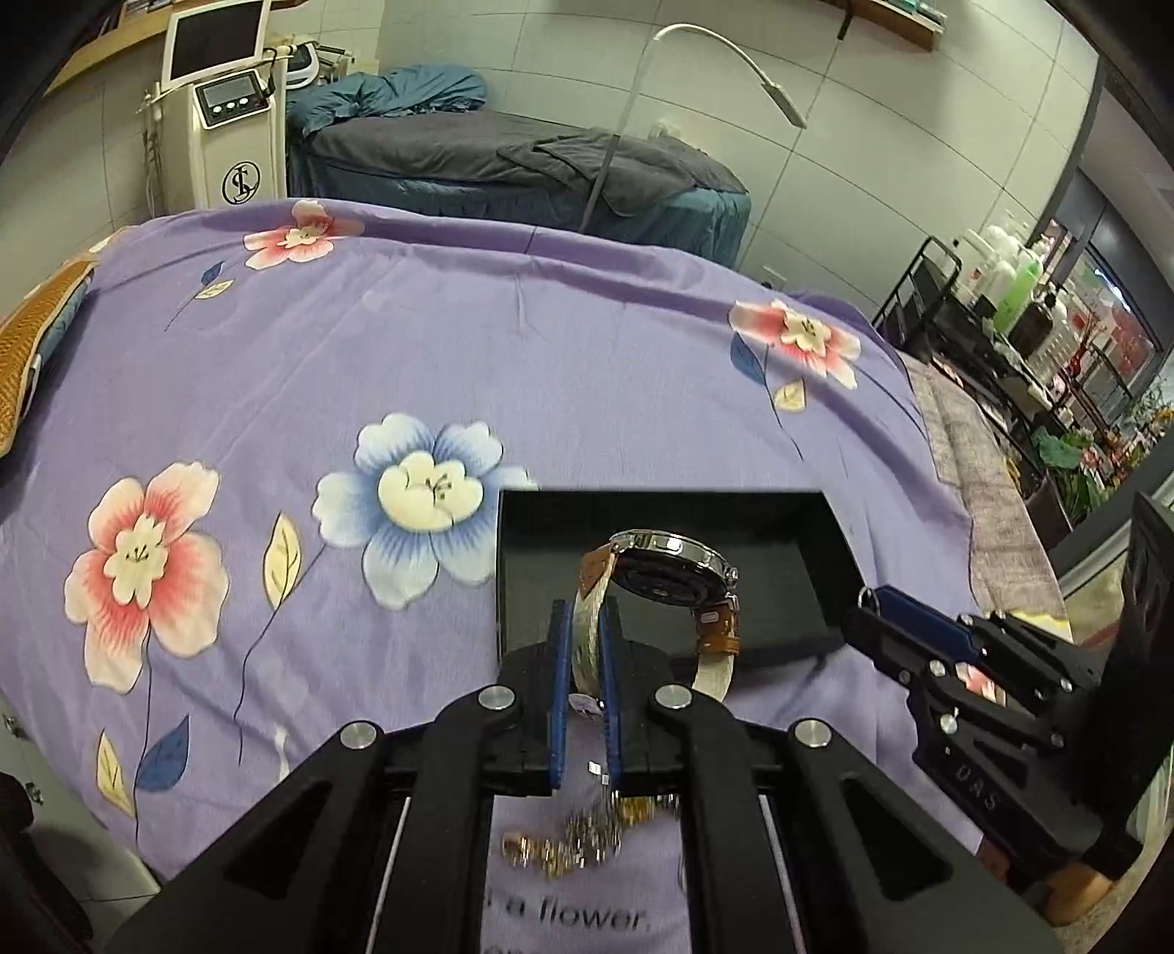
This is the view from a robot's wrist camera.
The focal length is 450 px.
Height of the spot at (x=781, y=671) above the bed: 0.018m
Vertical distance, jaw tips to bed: 0.103m
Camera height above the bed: 0.226m
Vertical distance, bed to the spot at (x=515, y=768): 0.147m
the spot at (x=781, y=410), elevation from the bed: 0.023m
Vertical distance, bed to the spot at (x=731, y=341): 0.029m
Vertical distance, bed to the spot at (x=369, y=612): 0.000m
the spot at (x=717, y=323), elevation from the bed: 0.030m
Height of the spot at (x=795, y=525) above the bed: 0.028m
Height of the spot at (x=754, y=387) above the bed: 0.020m
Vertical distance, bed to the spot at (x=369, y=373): 0.000m
